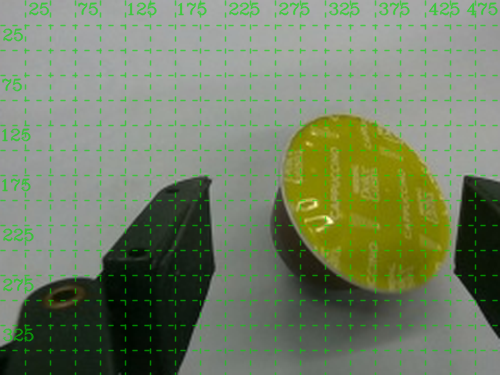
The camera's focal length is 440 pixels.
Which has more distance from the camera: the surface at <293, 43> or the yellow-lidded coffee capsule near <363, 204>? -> The surface at <293, 43>
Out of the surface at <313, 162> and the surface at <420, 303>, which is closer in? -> The surface at <313, 162>
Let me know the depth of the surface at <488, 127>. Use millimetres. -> Approx. 165 mm
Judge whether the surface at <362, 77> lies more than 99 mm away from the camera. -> Yes
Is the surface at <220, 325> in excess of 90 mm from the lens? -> Yes
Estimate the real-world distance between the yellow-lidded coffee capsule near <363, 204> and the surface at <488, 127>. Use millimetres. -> Approx. 89 mm
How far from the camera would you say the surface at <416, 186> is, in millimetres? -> Approx. 121 mm
